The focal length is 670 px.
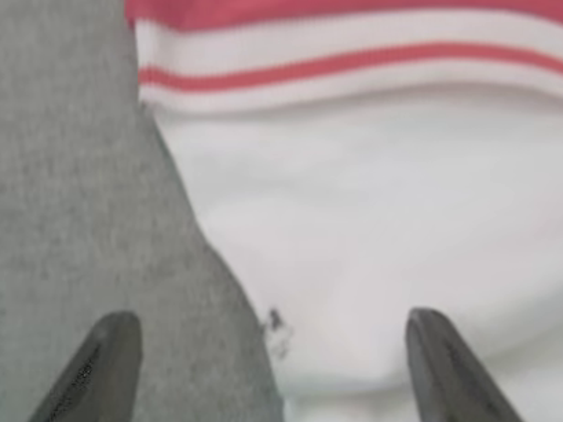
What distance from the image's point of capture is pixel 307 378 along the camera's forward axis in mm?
103

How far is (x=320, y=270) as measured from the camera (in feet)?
0.38

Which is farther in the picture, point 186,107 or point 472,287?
point 186,107

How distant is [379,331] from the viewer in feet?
0.35

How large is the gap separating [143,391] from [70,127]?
0.06 meters

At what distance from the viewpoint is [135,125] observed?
0.14m

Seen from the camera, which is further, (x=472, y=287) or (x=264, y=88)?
(x=264, y=88)

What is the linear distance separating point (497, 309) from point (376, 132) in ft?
0.15

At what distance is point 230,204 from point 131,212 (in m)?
0.02

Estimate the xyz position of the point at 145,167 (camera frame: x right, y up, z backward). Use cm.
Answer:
(-2.7, 0.8, -13.5)

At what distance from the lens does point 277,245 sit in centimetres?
12.2

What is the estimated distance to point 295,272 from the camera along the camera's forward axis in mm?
117

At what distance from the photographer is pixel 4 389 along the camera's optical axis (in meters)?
0.11

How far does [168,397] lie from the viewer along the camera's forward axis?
0.11 m

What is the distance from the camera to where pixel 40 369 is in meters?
0.11

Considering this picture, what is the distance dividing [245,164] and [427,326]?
0.169 ft

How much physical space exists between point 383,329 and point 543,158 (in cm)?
5.0

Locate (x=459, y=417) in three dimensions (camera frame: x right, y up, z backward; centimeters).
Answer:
(2.2, -2.5, -8.1)

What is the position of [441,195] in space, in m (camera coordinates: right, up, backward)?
(0.029, 0.003, -0.125)
